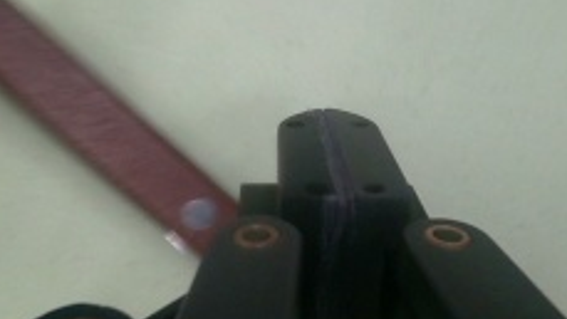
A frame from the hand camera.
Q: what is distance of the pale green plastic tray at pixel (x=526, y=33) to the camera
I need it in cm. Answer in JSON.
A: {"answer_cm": 12.6}
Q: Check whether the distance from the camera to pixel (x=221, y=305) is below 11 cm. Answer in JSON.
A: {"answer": true}
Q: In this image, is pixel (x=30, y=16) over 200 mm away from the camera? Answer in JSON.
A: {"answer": false}
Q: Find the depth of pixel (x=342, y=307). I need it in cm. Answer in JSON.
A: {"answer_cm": 8.8}
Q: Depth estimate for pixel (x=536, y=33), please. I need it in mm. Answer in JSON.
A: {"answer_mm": 126}
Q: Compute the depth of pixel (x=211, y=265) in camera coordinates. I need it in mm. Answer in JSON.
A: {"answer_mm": 72}
